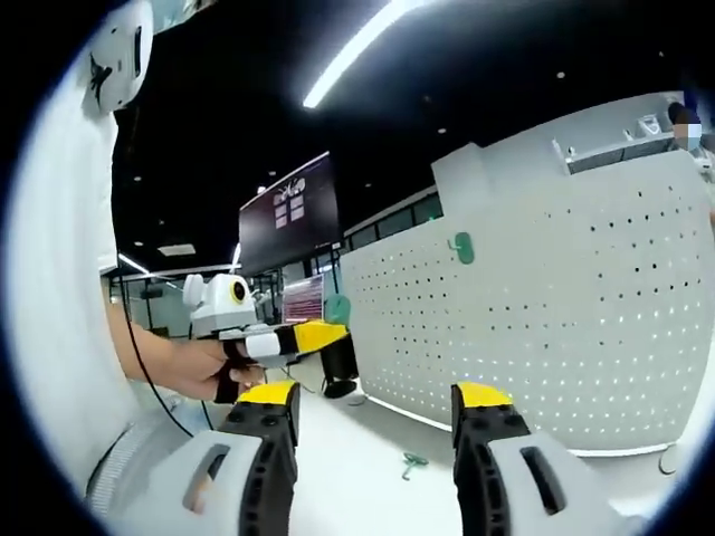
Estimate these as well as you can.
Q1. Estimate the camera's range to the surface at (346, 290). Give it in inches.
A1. 22.7 in

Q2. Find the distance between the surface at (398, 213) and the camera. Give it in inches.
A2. 170.2 in

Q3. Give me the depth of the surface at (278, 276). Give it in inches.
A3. 155.3 in

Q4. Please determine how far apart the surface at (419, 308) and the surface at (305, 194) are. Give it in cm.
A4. 60.2 cm

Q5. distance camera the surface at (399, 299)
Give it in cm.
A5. 42.9 cm

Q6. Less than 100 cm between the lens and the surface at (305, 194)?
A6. Yes

